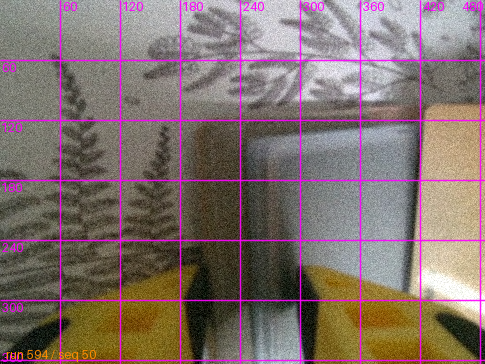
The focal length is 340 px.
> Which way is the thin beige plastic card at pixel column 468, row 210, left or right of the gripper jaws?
right
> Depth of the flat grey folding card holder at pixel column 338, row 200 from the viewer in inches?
3.9
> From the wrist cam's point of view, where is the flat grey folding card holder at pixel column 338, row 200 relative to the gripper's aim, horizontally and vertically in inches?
right by 1.0, then up by 0.7
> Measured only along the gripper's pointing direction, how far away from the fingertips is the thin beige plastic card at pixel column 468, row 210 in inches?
0.8
